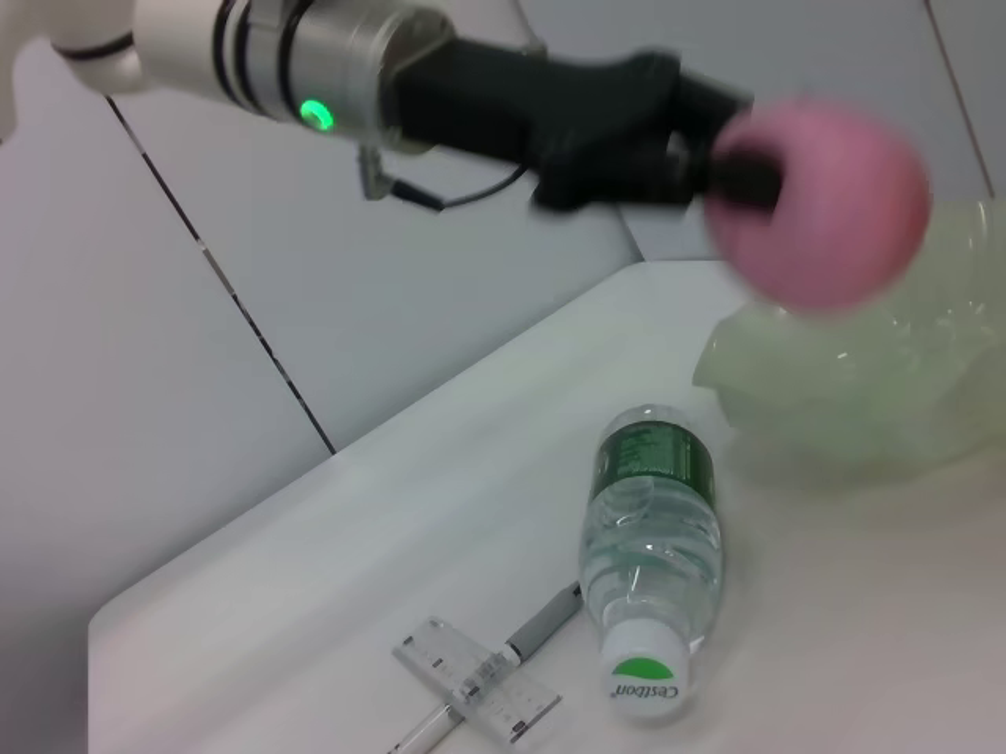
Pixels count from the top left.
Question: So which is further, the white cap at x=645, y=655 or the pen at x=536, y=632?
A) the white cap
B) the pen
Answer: B

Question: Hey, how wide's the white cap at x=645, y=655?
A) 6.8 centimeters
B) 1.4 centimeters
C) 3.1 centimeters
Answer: C

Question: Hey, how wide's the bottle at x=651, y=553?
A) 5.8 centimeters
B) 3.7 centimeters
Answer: A

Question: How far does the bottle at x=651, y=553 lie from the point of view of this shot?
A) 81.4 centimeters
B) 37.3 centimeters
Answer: B

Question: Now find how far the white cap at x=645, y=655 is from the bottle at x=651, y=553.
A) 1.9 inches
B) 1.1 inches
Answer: A

